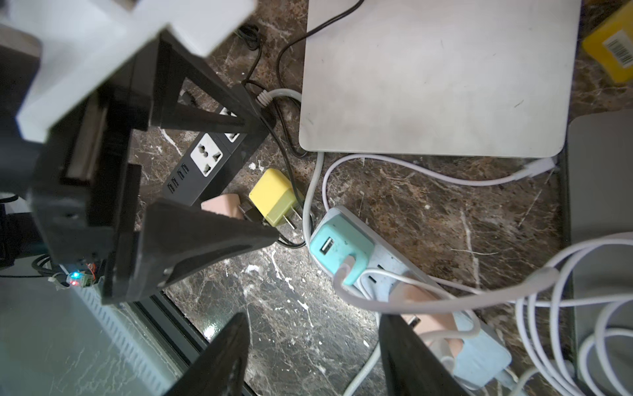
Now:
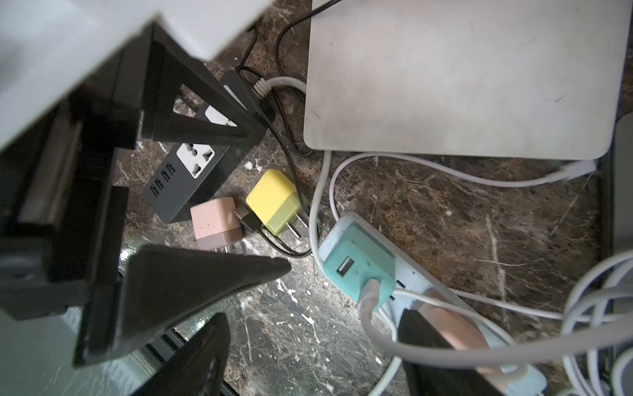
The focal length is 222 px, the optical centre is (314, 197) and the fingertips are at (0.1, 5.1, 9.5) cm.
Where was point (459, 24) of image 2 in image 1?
[432, 41]
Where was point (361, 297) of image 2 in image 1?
[338, 269]
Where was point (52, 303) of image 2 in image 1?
[86, 249]
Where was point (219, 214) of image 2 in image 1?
[225, 207]
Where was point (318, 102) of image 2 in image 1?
[311, 109]
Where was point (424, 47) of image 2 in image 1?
[402, 61]
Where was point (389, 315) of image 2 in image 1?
[371, 296]
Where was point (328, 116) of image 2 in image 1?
[320, 122]
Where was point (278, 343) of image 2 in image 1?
[276, 327]
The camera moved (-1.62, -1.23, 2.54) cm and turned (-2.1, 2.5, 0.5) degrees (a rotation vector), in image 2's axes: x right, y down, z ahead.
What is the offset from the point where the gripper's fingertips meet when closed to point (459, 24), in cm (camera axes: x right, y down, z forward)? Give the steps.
Same point in image 1: (432, 41)
Lens distortion: small
With the camera's turn undone = (432, 41) rotated by (2.1, -2.5, -0.5) degrees = (421, 31)
Disparity in x = 421 - 459 = -38 px
Pixels from centre = 421 - 314 = 107 px
Depth = (focal length × move right - pixels from centre × move ahead) / disparity = (222 × (-1.62) - 107 × 2.54) / (-38) = (-359.64 - 271.78) / (-38) = -631.42 / (-38) = 16.6 cm
Right of the camera ≈ 10.9 cm
Down from the camera ≈ -12.1 cm
Offset = (right, down, depth) - fingertips = (10.9, -12.1, 16.6) - (0.1, 5.1, 9.5) = (10.8, -17.2, 7.1) cm
Would closing now pinch that exact spot? no
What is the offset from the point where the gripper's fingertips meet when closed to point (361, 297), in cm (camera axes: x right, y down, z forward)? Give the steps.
Same point in image 1: (338, 269)
Lens distortion: small
With the camera's turn undone = (338, 269) rotated by (2.1, -2.5, -0.5) degrees = (329, 260)
Disparity in y = 260 - 297 = -37 px
Pixels from centre = 260 - 197 = 63 px
Depth = (focal length × move down - pixels from centre × move ahead) / disparity = (222 × (-1.23) - 63 × 2.54) / (-37) = (-273.06 - 160.02) / (-37) = -433.08 / (-37) = 11.7 cm
Right of the camera ≈ 2.5 cm
Down from the camera ≈ 4.9 cm
Offset = (right, down, depth) - fingertips = (2.5, 4.9, 11.7) - (0.1, 5.1, 9.5) = (2.4, -0.2, 2.2) cm
Would closing now pinch that exact spot? no
